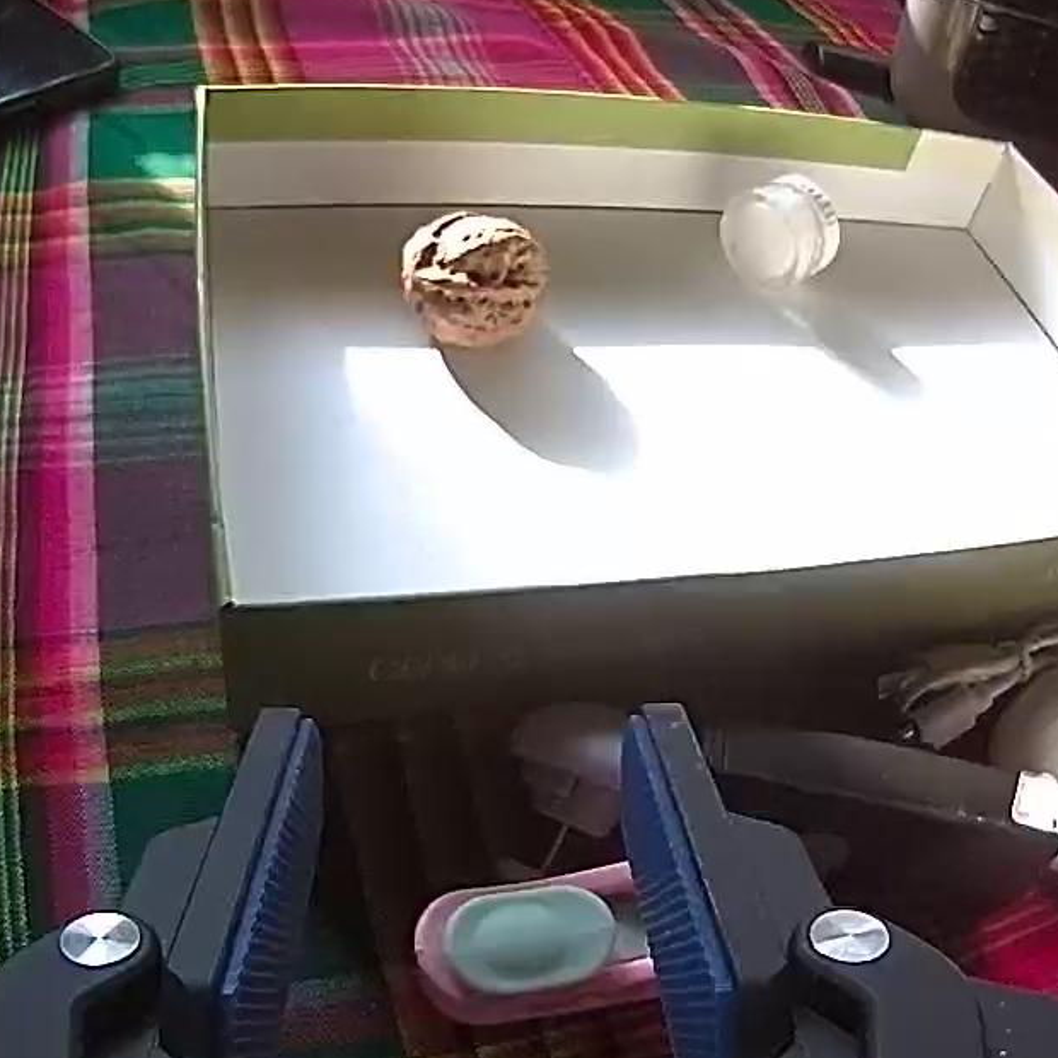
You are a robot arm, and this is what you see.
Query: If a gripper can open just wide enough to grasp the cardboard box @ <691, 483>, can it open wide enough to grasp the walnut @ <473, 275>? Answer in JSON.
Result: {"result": "yes"}
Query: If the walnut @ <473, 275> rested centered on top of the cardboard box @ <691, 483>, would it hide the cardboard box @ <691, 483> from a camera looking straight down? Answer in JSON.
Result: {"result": "no"}
